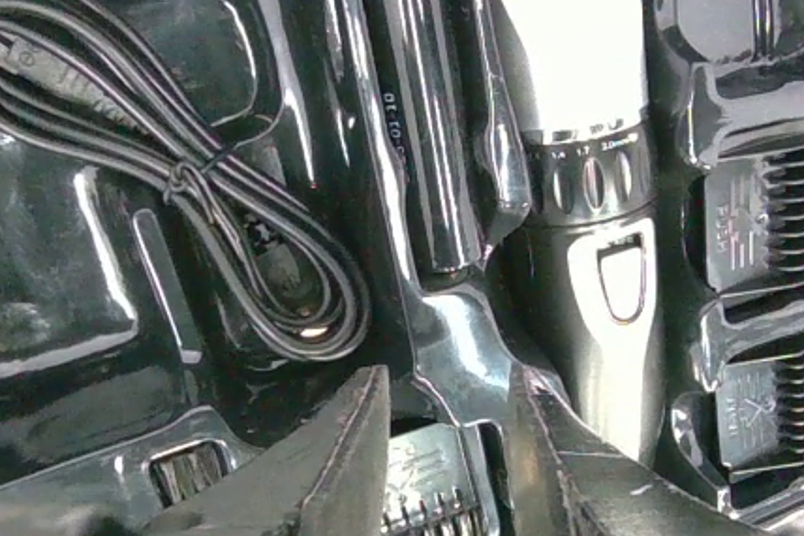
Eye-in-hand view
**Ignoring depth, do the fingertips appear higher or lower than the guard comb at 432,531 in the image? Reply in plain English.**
The fingertips are higher in the image.

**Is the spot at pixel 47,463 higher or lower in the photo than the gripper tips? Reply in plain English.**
The spot at pixel 47,463 is lower in the photo.

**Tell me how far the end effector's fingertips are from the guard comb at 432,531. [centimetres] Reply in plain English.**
The guard comb at 432,531 is located 5.5 centimetres from the end effector's fingertips.

